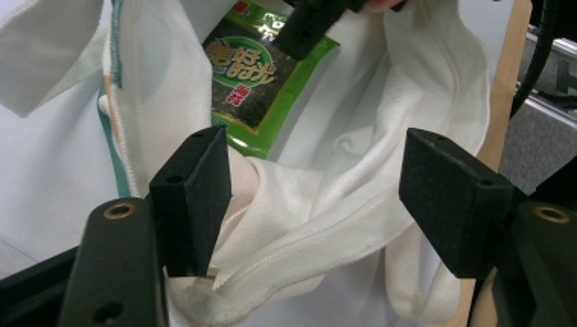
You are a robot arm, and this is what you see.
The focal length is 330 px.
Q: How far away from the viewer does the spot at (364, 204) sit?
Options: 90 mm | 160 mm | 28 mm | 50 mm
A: 160 mm
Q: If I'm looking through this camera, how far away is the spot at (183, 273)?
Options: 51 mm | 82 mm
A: 82 mm
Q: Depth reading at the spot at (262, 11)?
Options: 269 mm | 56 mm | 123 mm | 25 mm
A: 269 mm
